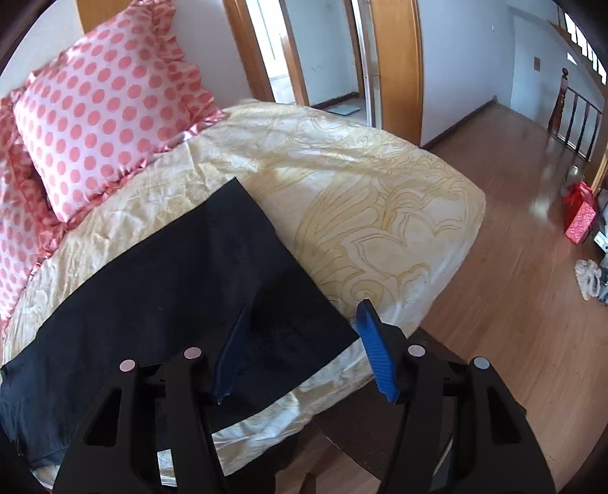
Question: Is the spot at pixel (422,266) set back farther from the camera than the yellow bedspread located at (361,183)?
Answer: no

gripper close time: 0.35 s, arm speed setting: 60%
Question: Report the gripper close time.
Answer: 0.35 s

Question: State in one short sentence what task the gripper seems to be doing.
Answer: The gripper seems to be handling or spreading out a dark cloth on a bed.

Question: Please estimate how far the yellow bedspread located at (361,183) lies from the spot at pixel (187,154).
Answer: approximately 266 millimetres

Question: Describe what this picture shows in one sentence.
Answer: A two-fingered gripper with blue tips is at the edge of a black cloth lying on a bed with a pale yellow cover and pink polka-dot pillows, with a wood-floored hallway beyond.

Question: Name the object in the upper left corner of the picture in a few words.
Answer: A pink polka-dot pillow with ruffled edges.

